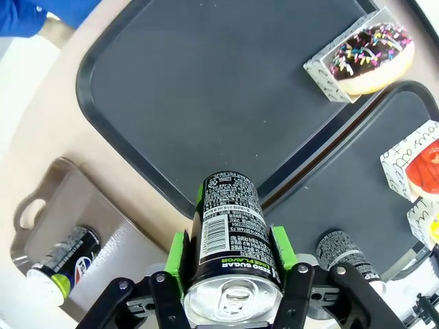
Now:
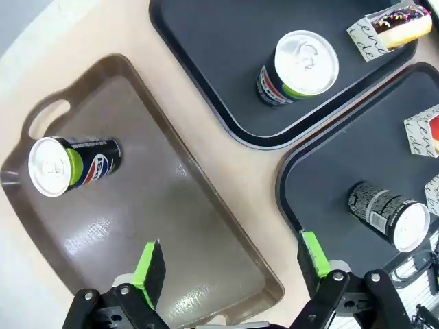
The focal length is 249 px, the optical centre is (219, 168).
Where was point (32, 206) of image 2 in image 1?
hidden
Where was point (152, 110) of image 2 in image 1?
[113, 201]
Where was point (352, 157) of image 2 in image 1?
[319, 208]
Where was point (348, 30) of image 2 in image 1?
[305, 67]
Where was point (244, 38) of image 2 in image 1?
[182, 111]
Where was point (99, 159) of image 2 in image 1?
[80, 263]
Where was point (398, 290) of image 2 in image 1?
[400, 279]
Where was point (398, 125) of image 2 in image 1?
[374, 162]
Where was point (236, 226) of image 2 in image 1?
hidden
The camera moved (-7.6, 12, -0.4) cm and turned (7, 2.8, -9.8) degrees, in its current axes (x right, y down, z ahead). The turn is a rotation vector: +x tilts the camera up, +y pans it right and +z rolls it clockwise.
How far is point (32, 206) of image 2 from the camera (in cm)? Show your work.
Match in image 1: hidden, so can't triangulate
Depth by eye: about 30.6 cm
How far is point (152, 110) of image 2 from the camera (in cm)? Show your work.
Match in image 1: (113, 201)
Lens distortion: too large to triangulate
Depth by eye: about 28.4 cm
